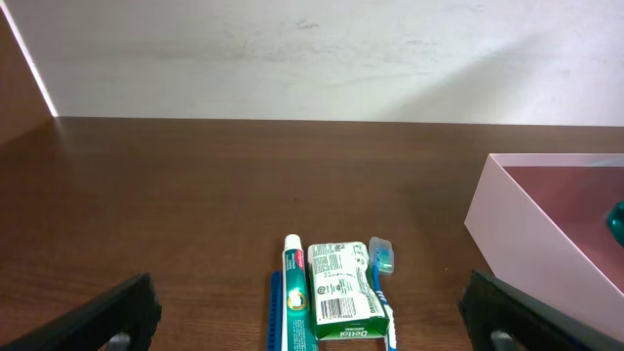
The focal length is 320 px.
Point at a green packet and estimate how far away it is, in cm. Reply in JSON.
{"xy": [349, 317], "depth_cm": 23.4}
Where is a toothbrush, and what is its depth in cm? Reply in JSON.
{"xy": [380, 247], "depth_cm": 32.0}
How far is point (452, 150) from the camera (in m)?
0.526
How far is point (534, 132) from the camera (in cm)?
58.6
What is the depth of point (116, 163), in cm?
48.2
